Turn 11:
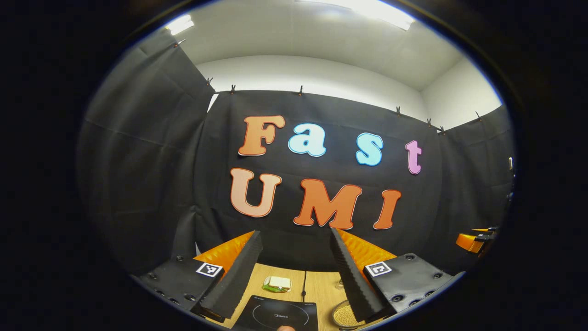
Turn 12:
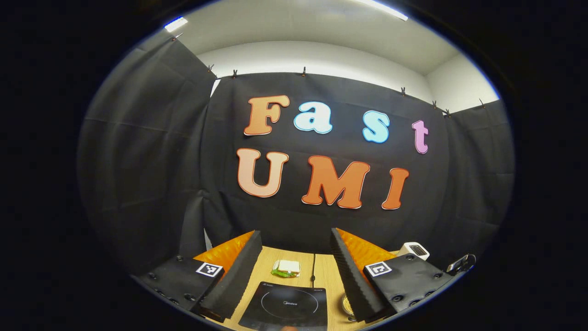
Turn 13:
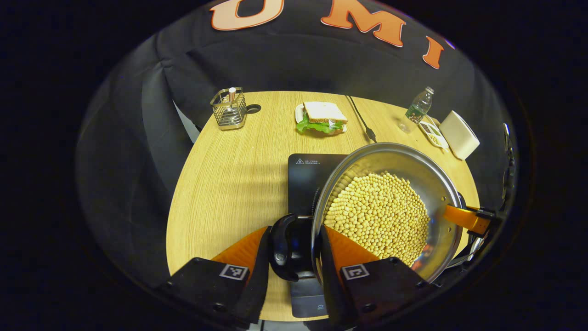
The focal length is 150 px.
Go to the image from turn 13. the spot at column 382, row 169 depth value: 213 millimeters
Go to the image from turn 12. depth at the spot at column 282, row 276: 527 millimeters
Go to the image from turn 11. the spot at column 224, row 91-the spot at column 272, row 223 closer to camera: the spot at column 272, row 223
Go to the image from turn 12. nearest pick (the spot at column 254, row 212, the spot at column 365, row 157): the spot at column 365, row 157
